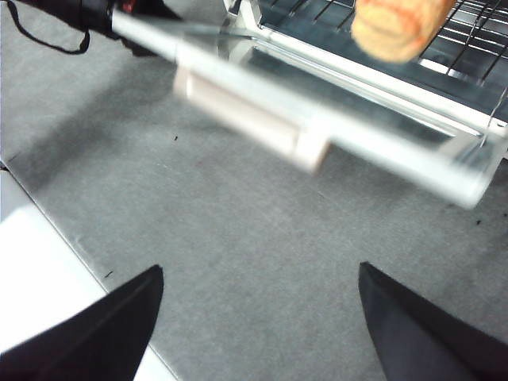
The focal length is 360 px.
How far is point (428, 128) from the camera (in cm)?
33.5
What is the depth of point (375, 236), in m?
0.30
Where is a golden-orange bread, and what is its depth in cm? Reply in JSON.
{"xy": [392, 29], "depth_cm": 25.2}
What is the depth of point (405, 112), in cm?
32.9
